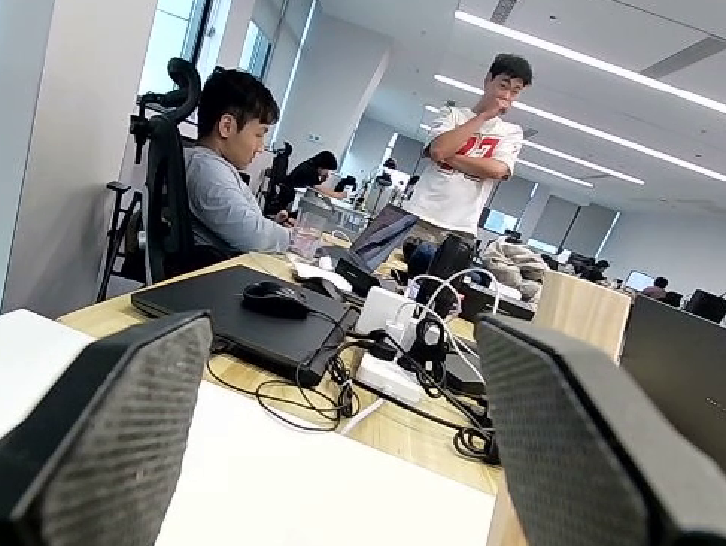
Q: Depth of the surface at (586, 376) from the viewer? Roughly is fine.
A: about 0.07m
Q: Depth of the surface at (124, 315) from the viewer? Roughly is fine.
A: about 0.58m
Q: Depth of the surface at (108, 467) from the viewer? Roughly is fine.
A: about 0.06m
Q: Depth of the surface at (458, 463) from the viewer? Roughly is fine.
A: about 0.52m
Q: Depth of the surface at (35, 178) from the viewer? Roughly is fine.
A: about 1.26m
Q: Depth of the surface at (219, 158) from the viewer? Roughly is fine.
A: about 1.26m
